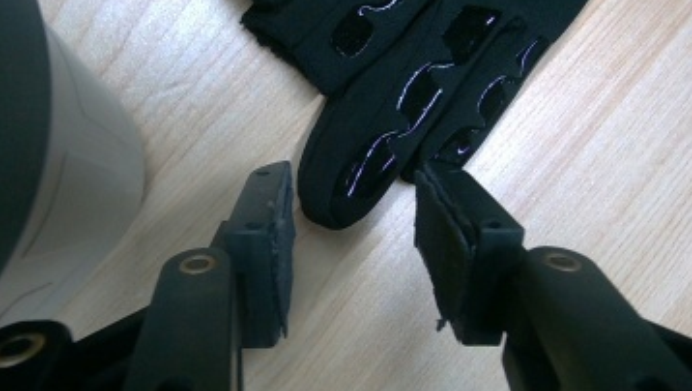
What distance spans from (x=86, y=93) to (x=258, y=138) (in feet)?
0.183

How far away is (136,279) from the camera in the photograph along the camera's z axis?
116 mm

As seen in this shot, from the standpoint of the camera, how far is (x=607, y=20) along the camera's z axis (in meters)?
0.146

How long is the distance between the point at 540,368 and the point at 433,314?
6.1 centimetres

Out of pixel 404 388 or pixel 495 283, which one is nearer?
pixel 495 283

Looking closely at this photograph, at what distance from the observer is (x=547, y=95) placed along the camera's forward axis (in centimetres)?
14.1

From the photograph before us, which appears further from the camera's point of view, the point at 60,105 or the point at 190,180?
the point at 190,180

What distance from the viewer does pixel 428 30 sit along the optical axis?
0.406 feet

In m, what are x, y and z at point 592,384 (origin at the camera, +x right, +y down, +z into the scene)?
(0.030, 0.023, 0.051)

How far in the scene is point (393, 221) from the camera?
0.425 feet

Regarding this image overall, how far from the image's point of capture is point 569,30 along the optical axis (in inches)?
5.63

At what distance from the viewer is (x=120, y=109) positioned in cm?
10.5

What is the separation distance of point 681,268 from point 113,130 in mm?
180

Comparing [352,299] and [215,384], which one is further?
[352,299]

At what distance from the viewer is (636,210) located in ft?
0.478

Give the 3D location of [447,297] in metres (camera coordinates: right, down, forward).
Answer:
(0.021, 0.021, 0.089)

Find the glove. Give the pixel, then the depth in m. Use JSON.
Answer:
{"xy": [403, 68], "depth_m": 0.123}

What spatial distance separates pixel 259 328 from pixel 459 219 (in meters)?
0.045
